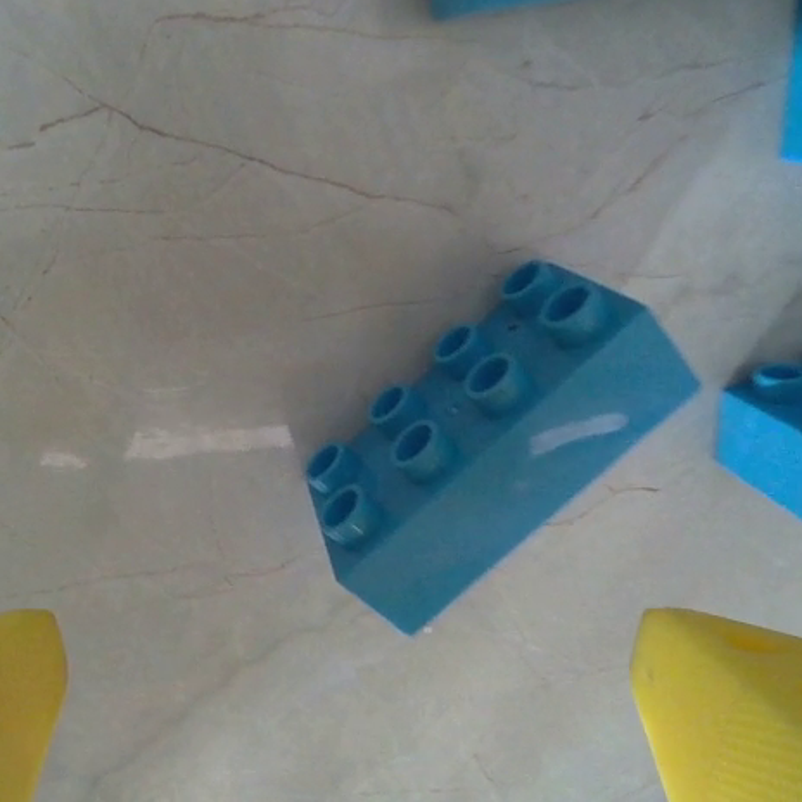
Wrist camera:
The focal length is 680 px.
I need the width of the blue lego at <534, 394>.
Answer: 1.4 inches, roughly.
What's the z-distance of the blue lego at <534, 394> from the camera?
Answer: Close to 4.1 inches.
